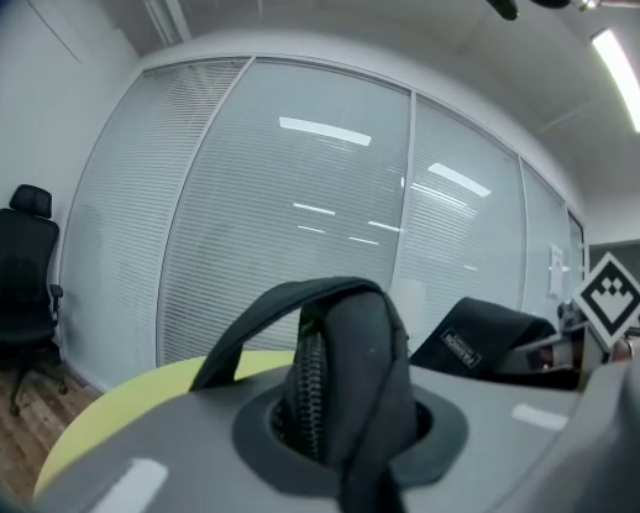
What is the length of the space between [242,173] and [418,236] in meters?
0.920

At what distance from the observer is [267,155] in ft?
2.797

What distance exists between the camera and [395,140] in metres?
0.920

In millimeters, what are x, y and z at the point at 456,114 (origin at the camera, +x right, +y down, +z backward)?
(989, -1085, -988)

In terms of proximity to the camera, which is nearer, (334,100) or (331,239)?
(331,239)

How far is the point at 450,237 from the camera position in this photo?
88.8 centimetres

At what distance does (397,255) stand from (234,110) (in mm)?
1186

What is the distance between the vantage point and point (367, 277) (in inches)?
32.65

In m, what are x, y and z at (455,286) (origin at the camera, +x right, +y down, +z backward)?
(0.740, 0.160, -0.864)

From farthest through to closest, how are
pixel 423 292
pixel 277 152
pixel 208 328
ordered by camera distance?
pixel 277 152, pixel 208 328, pixel 423 292

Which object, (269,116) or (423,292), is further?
(269,116)

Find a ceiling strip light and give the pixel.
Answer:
[619,66]

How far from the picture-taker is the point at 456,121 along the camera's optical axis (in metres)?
0.995

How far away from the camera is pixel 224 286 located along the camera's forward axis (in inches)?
30.58

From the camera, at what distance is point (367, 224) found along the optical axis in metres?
0.856

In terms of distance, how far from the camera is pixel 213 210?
805mm

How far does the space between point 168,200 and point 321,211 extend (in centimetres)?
77.3

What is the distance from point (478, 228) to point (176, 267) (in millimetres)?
1669
